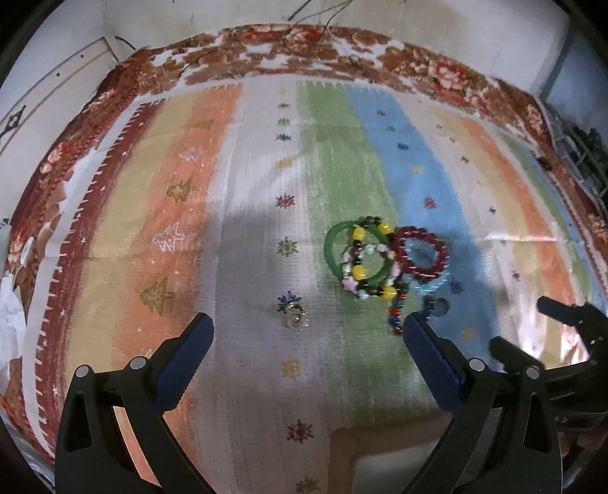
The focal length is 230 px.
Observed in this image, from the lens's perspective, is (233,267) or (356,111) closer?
(233,267)

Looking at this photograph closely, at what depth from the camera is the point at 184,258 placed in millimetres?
216

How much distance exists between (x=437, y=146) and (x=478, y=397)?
16.96 inches

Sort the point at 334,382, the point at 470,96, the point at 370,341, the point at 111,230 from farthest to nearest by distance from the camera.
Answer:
the point at 470,96 → the point at 111,230 → the point at 370,341 → the point at 334,382

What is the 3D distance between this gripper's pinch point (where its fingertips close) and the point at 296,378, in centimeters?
8.9

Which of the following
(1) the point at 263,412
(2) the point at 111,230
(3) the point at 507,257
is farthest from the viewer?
(3) the point at 507,257

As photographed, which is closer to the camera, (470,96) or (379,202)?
(379,202)

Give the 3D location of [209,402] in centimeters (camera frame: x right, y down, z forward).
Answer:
(-8.3, 12.8, 15.4)

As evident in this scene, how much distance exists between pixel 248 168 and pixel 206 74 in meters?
0.428

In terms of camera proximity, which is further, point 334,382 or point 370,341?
point 370,341

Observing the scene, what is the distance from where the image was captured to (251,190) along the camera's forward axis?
264 millimetres

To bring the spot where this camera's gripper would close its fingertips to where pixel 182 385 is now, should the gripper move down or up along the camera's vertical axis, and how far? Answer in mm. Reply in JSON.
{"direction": "down", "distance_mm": 20}

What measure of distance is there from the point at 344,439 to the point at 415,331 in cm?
13.9

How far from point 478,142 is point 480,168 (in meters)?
0.134

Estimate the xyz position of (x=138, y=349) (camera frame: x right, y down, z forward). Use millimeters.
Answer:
(-160, 93, 164)

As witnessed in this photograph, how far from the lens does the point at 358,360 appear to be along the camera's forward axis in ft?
0.628

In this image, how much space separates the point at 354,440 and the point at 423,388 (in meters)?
0.083

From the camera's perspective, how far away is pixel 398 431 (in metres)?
0.157

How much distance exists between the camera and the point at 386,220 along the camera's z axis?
0.262 m

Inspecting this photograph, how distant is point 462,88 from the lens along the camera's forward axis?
0.555m

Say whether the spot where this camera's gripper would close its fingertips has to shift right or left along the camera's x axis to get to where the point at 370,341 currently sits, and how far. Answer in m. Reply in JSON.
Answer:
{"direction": "right", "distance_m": 0.058}

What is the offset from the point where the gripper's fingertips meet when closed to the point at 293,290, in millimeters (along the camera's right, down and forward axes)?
(-13, 2, 85)

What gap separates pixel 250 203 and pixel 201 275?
9.7cm

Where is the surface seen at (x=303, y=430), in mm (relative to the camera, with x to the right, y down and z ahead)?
(-4, 152, 156)

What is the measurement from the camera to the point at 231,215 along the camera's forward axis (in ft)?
0.808

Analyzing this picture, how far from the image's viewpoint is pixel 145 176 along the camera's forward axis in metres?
0.266

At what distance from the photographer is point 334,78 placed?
17.78 inches
